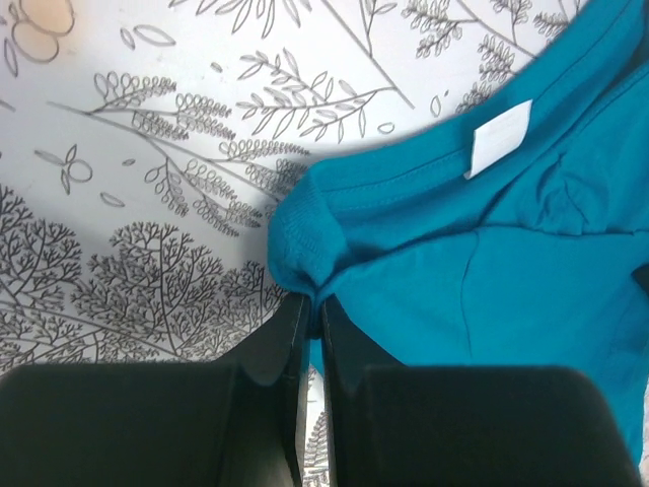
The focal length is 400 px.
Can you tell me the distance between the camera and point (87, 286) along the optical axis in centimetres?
11.8

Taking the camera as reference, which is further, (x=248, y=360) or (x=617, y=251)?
(x=617, y=251)

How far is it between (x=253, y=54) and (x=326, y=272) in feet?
0.238

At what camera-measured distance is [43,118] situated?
0.095 m

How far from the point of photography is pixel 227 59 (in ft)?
0.348

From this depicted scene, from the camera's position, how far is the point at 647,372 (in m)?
0.305

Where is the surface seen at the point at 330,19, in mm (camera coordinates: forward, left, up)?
(112, -4, 65)

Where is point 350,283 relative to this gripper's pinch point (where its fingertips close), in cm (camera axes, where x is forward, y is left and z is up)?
(0.3, -1.4, 0.4)

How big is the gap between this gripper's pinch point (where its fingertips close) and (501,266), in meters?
0.098

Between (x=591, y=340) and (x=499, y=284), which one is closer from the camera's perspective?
(x=499, y=284)

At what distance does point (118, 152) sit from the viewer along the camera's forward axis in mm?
105

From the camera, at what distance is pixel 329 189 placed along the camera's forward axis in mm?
134

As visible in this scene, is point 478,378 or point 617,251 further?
point 617,251

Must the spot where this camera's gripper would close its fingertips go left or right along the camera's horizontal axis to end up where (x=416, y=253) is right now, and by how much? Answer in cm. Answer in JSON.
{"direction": "right", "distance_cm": 4.1}

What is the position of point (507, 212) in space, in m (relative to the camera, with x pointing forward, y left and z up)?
(0.173, -0.083, 0.015)

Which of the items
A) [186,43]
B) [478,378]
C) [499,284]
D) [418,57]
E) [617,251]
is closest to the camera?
[478,378]

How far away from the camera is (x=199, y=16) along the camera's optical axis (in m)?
0.099

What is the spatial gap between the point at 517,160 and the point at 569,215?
5.6 centimetres

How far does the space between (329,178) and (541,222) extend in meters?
0.116

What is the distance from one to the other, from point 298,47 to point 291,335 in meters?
0.080

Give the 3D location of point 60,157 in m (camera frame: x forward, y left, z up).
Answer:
(0.100, 0.065, 0.023)

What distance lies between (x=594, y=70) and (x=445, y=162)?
3.05 inches

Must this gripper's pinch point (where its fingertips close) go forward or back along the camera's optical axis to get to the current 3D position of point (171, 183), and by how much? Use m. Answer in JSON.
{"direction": "back", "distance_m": 0.035}

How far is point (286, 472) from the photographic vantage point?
8.7cm

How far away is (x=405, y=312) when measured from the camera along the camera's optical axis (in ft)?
0.575

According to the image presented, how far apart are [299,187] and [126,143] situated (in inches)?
1.99

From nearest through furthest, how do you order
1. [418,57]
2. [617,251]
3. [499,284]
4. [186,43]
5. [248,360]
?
[248,360]
[186,43]
[418,57]
[499,284]
[617,251]
